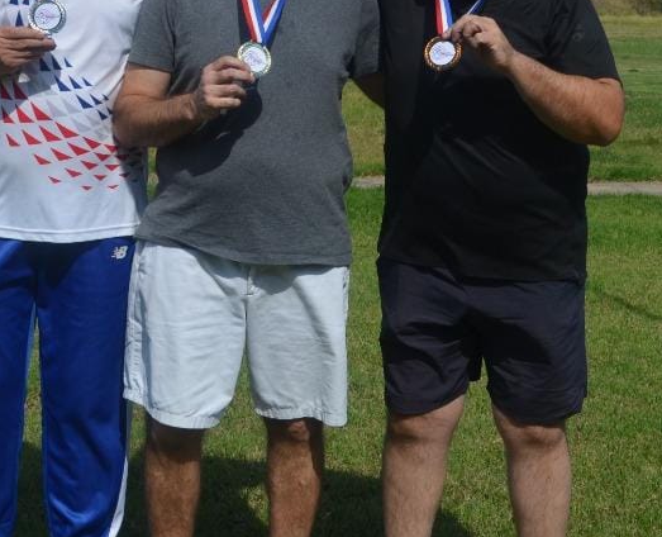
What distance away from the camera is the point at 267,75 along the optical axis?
3.72 m

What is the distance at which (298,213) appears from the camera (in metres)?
3.79

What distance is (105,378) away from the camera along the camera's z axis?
4103 mm

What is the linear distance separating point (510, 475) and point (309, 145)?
1.10 m

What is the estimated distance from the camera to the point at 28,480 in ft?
18.0

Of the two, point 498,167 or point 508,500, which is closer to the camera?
point 498,167

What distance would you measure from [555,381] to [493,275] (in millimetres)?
329

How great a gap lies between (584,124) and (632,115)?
16.5 metres

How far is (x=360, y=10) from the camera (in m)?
3.83

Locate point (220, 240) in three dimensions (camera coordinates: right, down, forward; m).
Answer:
(-0.27, -0.07, 3.80)

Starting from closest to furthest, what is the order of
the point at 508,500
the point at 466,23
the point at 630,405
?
1. the point at 466,23
2. the point at 508,500
3. the point at 630,405

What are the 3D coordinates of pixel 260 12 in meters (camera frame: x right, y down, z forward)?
(-0.17, -0.62, 3.70)

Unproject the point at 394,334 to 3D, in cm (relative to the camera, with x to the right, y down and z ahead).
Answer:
(17, 17, 408)

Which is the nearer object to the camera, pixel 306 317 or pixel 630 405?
pixel 306 317

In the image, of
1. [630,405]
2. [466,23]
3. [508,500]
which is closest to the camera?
[466,23]

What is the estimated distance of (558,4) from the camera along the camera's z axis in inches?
151

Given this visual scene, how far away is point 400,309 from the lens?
4.06 metres

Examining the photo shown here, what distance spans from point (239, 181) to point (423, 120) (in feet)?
1.65

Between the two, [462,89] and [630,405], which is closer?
[462,89]

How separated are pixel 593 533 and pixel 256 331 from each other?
169 centimetres

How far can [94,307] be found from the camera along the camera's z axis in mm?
4035

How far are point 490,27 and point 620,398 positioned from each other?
3.39 m

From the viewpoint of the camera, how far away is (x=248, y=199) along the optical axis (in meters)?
3.77
